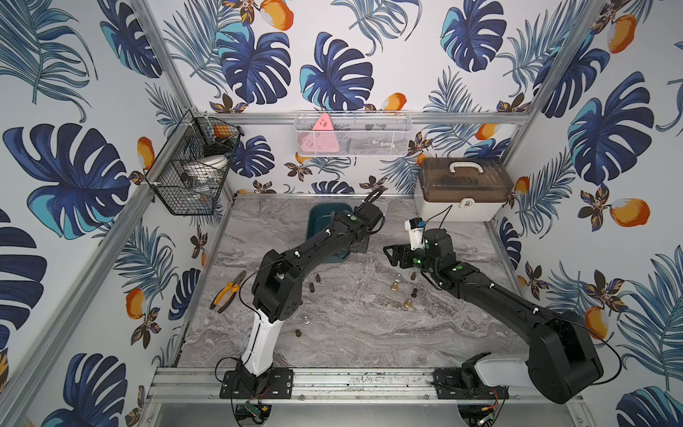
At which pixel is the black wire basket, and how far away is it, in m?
(189, 173), 0.828 m
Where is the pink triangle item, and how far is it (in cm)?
(324, 141), 90.1 cm
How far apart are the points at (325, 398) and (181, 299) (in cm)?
58.3
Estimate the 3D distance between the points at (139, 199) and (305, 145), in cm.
50.3
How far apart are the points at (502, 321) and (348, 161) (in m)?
0.822
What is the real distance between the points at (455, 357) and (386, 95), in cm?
87.9
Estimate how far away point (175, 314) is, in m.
0.881
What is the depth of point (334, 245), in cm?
61.8
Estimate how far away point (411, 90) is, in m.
0.897
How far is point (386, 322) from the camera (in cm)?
87.6
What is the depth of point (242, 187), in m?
1.259
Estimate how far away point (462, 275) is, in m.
0.617
